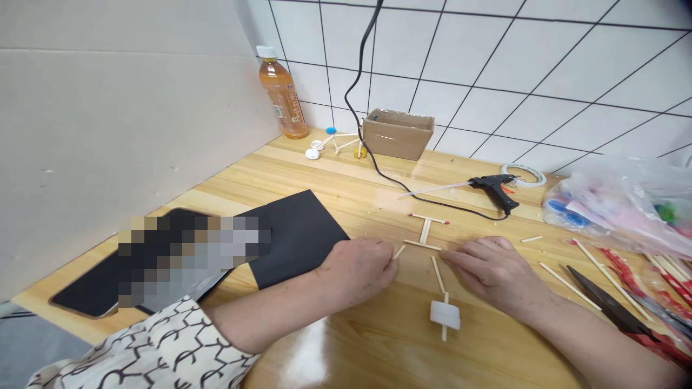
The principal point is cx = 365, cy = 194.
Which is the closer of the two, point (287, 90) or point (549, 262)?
point (549, 262)

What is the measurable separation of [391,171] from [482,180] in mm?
191

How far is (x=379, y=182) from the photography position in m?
0.360

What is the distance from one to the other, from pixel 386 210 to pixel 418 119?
0.294 metres

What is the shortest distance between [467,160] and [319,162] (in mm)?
377

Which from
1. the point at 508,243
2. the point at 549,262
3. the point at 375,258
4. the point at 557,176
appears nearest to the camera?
the point at 375,258

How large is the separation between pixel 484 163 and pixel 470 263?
367 millimetres

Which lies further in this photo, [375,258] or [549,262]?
[549,262]

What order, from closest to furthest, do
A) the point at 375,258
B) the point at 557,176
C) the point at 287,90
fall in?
the point at 375,258
the point at 287,90
the point at 557,176

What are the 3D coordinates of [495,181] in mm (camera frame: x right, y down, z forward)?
(271, -35, 352)

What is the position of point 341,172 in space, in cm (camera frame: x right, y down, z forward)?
(-5.4, -6.5, 37.4)

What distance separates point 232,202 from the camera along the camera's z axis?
0.994 ft

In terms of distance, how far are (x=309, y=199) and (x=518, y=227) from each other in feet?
1.276

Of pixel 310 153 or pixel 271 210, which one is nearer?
pixel 271 210

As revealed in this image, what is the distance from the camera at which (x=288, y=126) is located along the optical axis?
41.7 cm

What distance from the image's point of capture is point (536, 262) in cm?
26.4

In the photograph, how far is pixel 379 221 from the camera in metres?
0.296

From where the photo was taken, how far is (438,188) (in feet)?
1.172

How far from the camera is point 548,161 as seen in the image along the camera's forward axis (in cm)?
41.1

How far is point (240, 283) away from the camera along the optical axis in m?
0.221

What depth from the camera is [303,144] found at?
44.5 centimetres

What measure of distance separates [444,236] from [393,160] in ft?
0.829

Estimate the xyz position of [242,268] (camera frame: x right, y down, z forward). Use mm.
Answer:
(-170, 134, 232)
